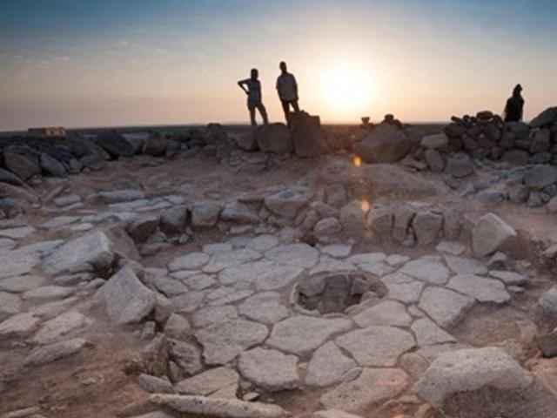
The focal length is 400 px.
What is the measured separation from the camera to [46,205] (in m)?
6.63

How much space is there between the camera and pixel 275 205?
21.2 feet

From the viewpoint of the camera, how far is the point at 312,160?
321 inches

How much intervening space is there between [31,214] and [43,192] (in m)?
1.01

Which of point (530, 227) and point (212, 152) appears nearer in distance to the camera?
point (530, 227)

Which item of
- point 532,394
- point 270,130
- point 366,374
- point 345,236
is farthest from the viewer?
point 270,130

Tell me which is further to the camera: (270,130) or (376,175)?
(270,130)

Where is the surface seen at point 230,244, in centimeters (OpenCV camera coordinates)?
(-72, 53, 596)

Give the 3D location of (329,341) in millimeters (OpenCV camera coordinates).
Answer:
(458, 1194, 3586)

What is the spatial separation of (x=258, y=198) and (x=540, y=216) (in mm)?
4270

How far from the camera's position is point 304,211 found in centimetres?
638

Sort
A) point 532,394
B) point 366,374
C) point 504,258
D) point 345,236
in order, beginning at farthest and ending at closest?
point 345,236
point 504,258
point 366,374
point 532,394

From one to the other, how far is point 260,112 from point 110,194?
521 cm

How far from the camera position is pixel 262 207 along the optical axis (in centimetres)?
666

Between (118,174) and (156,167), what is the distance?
3.26ft

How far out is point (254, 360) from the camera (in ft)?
11.2

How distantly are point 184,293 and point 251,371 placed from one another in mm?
1644

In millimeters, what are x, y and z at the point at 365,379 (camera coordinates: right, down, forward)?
(663, 1304, 3055)

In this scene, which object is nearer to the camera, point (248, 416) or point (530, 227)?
point (248, 416)

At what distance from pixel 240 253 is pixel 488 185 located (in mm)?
4593

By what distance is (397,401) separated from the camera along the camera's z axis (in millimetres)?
2699

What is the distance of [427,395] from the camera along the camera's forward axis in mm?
2217

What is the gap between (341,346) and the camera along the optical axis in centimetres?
352
